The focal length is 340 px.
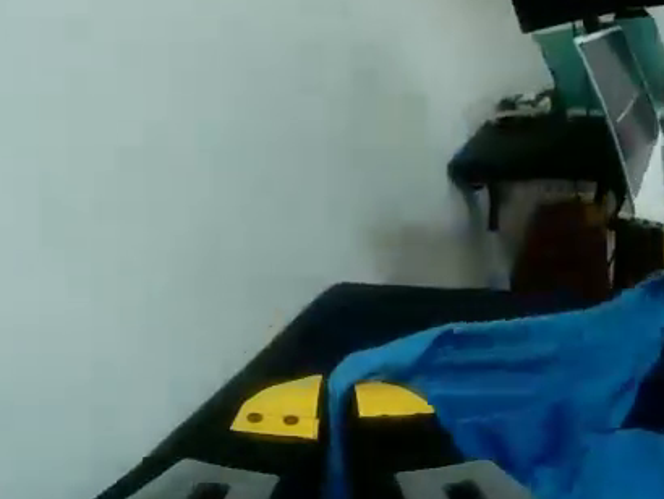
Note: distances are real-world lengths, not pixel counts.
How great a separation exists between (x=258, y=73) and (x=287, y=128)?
0.445 ft

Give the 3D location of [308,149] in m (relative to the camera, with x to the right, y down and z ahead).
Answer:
(-0.052, -0.219, 0.732)

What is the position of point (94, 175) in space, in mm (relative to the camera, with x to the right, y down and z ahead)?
(-366, -106, 427)

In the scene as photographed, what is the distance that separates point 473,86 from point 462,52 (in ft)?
0.58

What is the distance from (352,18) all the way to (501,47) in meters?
1.38

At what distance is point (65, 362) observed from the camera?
15.27 inches

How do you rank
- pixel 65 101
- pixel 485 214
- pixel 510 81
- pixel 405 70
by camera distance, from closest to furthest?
pixel 65 101
pixel 405 70
pixel 485 214
pixel 510 81

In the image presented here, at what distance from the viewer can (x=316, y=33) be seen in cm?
73.7

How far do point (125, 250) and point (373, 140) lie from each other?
677mm

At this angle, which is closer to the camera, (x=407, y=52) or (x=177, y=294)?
(x=177, y=294)

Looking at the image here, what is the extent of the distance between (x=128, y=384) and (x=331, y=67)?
82.2cm

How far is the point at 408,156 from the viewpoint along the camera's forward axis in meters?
1.01

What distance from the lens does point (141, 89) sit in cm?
46.8

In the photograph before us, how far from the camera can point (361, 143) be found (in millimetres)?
858

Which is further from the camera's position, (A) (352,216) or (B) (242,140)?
(A) (352,216)

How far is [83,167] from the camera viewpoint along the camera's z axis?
41.2cm

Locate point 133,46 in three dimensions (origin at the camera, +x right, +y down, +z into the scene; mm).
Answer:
(-347, -345, 443)

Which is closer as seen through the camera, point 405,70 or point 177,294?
point 177,294

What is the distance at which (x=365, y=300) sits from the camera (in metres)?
0.66

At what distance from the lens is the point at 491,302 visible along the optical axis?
498mm

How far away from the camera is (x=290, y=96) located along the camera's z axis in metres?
0.69

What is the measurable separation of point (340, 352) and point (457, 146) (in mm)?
1022

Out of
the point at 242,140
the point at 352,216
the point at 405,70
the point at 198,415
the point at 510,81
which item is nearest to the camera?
the point at 198,415
